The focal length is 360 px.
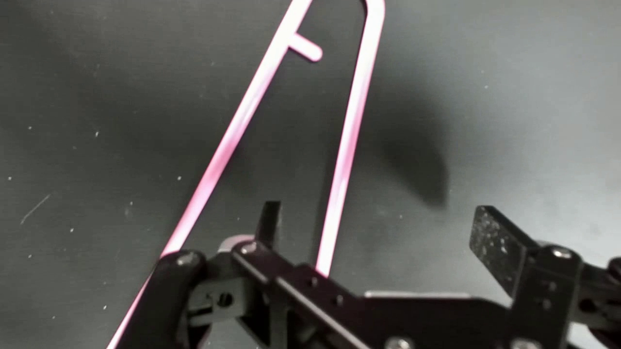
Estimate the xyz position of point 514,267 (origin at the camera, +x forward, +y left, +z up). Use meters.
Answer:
(0.129, -0.074, -0.033)

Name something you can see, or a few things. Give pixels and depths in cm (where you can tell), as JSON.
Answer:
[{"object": "worktop", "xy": [87, 121], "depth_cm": 18.1}, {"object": "pink hanger", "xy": [350, 140]}]

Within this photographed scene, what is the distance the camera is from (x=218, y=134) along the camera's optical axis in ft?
0.58

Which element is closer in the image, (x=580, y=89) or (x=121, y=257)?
(x=580, y=89)

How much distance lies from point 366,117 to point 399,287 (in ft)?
0.31

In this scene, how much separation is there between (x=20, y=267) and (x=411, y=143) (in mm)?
234

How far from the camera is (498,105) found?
6.46 inches

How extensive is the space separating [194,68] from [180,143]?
0.04 metres

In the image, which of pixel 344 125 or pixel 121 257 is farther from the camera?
pixel 121 257

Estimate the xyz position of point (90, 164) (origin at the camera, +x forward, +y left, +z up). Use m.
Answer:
(0.188, 0.117, 0.006)

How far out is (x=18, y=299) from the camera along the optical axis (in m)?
0.22

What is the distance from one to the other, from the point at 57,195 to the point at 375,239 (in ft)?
0.57

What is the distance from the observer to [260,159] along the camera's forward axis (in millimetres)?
180

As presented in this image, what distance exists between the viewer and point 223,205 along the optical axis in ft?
0.62

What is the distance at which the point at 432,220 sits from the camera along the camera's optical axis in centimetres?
18.2

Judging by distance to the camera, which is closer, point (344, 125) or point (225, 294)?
point (225, 294)

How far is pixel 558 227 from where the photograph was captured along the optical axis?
178mm

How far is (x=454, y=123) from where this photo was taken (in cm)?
16.8
